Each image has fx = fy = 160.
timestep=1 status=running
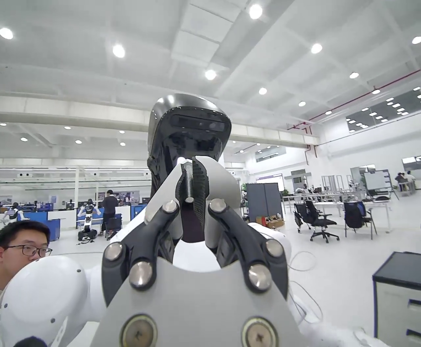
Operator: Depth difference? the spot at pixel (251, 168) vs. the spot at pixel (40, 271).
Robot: 19.2 feet
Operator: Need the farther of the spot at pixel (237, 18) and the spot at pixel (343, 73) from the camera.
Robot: The spot at pixel (343, 73)
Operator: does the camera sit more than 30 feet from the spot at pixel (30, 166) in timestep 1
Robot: No
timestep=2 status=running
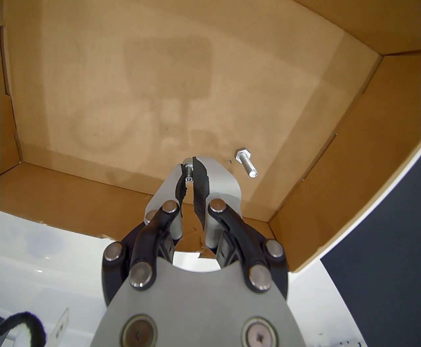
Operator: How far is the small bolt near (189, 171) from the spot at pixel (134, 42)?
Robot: 0.3 feet
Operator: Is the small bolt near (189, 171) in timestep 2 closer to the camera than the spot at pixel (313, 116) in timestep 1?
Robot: Yes
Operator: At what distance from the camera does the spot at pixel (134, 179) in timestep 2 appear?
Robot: 0.6 feet
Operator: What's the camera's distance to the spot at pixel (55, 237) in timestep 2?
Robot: 0.8 feet
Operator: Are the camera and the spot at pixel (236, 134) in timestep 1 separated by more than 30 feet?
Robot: No
